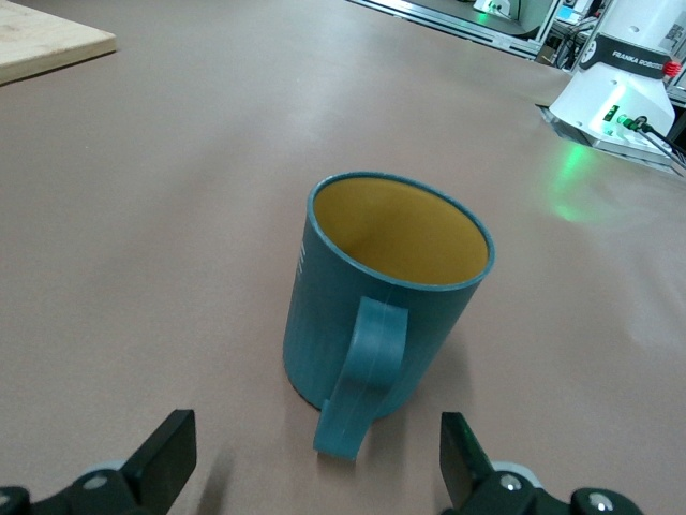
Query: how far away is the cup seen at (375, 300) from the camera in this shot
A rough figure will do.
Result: ~6 inches
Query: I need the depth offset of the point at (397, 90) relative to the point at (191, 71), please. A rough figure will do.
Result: ~6 inches
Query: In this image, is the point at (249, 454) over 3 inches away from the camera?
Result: yes
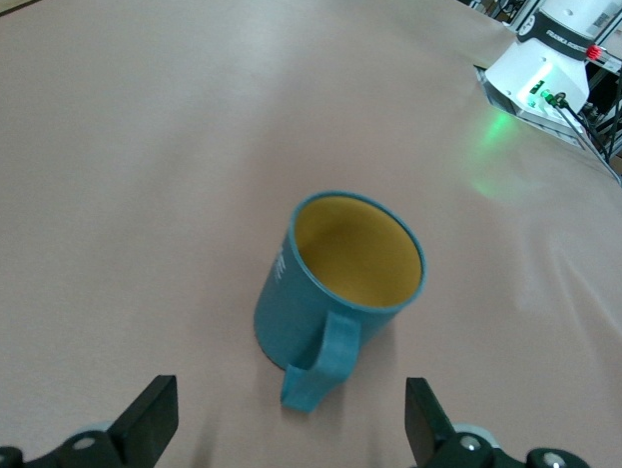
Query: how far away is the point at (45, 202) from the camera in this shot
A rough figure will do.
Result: ~11 inches
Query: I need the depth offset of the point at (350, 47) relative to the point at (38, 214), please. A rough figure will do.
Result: ~16 inches
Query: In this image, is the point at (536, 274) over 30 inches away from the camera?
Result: no
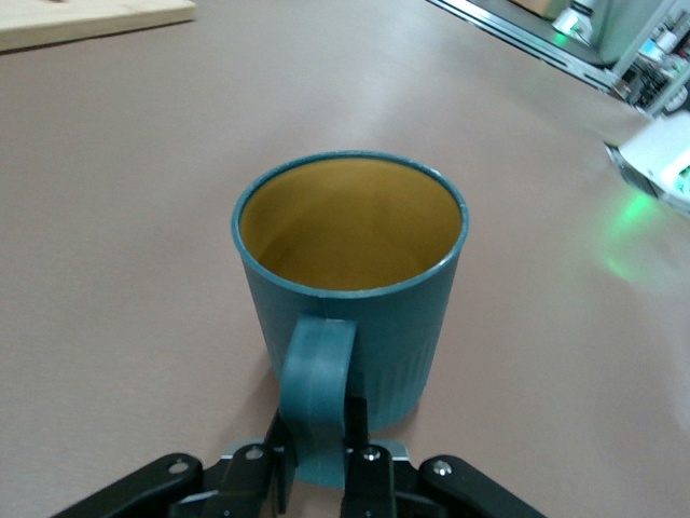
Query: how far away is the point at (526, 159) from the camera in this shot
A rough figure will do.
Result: ~23 inches
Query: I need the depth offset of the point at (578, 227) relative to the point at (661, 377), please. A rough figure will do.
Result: ~6 inches
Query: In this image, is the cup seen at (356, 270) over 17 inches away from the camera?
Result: no
